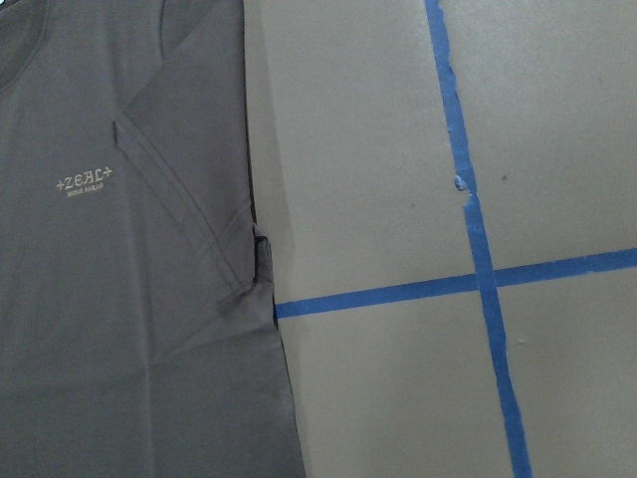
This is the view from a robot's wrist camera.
> Give me the range from the camera to the spot at pixel (187, 304). A rough figure will do.
Around 33 cm.
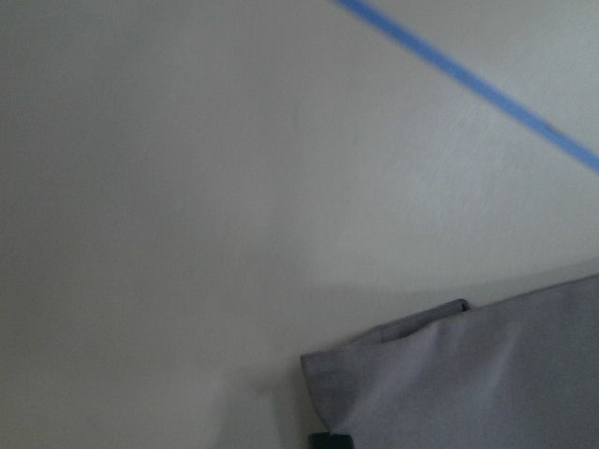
> Give me the range from the camera to the spot at pixel (425, 193). A rough figure will do.
Around 23 cm.
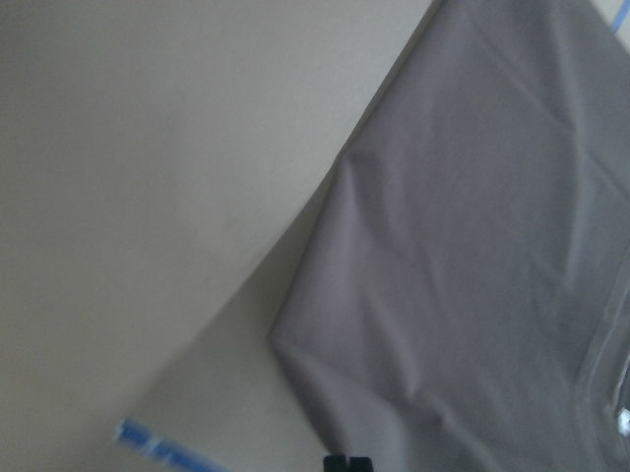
> Give me the range from the camera to the spot at pixel (394, 407). A rough figure will do.
Around 32 cm.
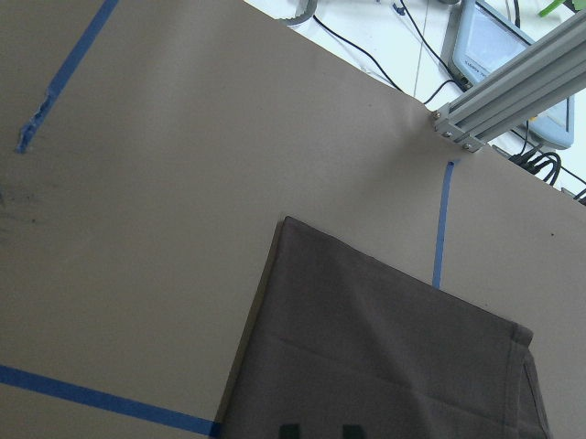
> Give me the range from the camera to the spot at pixel (355, 199). A rough figure will do.
Around 44 cm.
